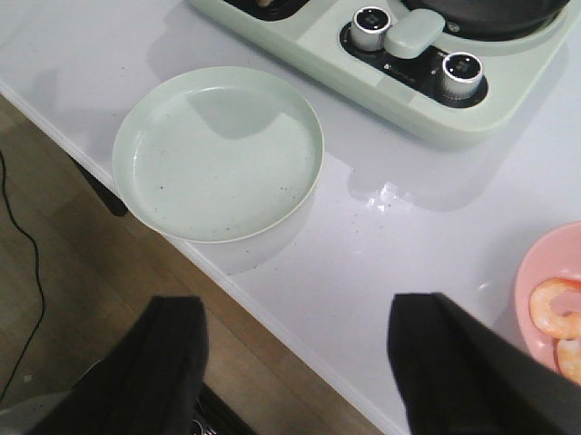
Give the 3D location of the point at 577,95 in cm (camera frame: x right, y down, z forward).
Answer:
(27.6, -10.6, 42.9)

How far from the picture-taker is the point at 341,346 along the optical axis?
33.6 cm

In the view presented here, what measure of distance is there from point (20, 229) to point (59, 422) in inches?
55.23

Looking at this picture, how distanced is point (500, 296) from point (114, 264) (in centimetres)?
107.9

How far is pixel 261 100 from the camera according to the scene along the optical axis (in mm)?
433

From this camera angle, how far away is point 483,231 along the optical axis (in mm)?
374

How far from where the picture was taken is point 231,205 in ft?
1.257

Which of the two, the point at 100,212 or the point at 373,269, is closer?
the point at 373,269

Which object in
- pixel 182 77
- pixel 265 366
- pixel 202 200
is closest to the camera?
pixel 202 200

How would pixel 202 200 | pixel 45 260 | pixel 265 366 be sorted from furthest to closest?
pixel 45 260, pixel 265 366, pixel 202 200

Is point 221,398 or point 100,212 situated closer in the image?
point 221,398

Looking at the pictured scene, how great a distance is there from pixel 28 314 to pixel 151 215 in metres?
1.001

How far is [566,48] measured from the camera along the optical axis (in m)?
0.454

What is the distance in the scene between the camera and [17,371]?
110.3cm

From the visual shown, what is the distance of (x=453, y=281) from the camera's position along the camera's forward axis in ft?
1.169

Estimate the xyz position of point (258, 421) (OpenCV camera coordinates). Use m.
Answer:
(-0.067, 0.486, 1.016)

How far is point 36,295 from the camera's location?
119.0 cm

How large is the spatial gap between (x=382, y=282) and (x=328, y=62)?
0.191 meters

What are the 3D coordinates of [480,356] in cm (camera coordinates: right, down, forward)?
(3.5, 2.7, 8.1)

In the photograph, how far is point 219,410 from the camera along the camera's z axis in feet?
3.354

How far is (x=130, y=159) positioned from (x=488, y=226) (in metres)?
0.318

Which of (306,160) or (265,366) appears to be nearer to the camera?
(306,160)

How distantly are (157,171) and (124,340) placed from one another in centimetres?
32.6
